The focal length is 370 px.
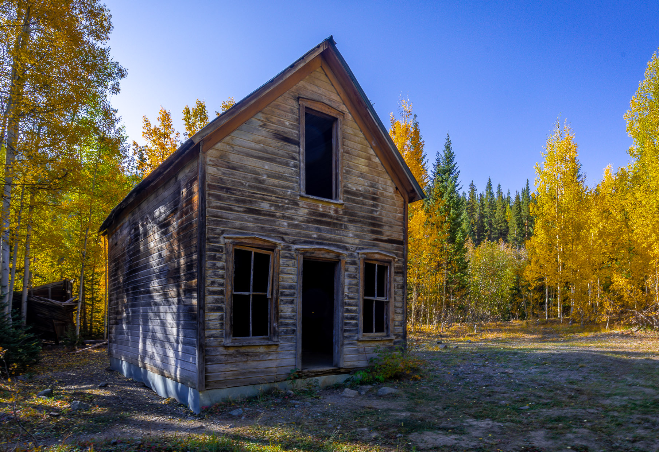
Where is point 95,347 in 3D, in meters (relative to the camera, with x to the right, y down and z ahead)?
(-11.33, 5.88, 17.87)

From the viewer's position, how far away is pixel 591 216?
20054mm

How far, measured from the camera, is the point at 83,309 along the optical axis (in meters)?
21.2

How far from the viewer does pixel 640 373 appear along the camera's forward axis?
8985 millimetres

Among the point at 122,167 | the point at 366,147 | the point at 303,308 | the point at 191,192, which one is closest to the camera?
the point at 191,192

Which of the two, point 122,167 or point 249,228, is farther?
point 122,167

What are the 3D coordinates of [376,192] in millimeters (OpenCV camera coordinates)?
(1323, -935, 10322)

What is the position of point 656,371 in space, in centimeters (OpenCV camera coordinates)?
(829, 368, 921)

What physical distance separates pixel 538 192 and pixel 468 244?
1677cm

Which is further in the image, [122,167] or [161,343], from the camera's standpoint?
[122,167]

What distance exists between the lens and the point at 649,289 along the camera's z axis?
17.6m

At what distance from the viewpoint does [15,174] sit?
35.5 ft

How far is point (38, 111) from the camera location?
10.5 m

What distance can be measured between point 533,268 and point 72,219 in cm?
2518

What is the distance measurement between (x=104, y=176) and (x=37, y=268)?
8.40 metres

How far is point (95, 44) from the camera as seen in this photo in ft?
42.5

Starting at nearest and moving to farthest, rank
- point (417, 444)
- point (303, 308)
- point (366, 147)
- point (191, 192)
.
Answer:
point (417, 444) < point (191, 192) < point (366, 147) < point (303, 308)

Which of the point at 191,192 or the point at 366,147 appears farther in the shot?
the point at 366,147

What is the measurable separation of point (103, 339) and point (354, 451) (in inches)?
773

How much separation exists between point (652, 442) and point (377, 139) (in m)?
8.43

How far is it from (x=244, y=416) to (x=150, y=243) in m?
5.56

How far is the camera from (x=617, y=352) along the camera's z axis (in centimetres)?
1186

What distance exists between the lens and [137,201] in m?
11.1
